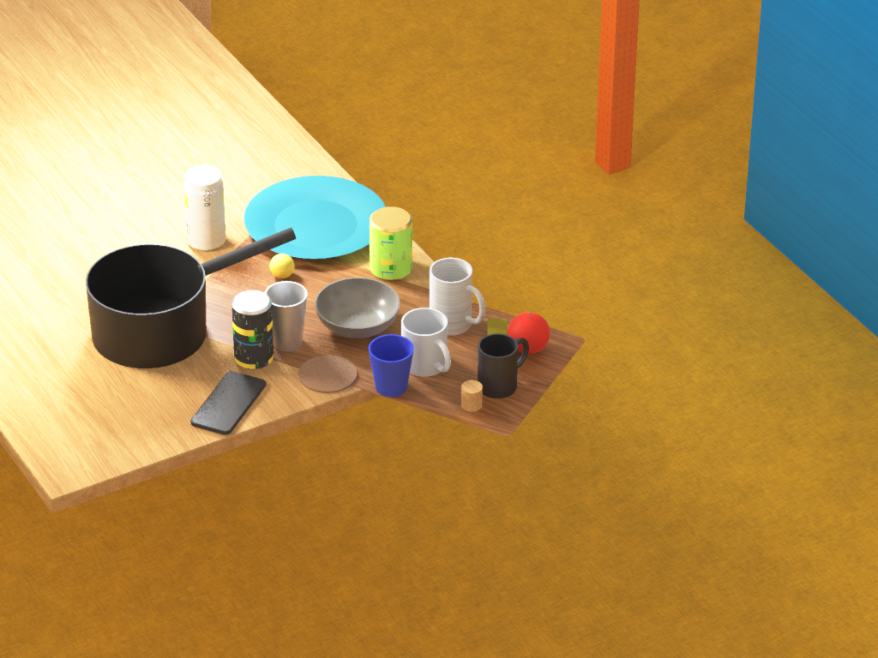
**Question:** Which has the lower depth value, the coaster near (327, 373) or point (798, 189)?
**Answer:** coaster near (327, 373)

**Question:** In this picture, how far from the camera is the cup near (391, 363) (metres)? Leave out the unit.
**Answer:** 5.0

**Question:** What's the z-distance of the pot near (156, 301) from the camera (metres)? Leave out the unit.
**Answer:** 5.2

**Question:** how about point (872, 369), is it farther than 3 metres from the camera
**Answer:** yep

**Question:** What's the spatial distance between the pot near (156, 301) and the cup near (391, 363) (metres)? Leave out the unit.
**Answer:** 0.5

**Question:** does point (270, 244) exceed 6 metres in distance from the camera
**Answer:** nope

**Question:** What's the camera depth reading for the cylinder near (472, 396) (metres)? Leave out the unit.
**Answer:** 5.0

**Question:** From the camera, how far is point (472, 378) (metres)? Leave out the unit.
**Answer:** 5.1

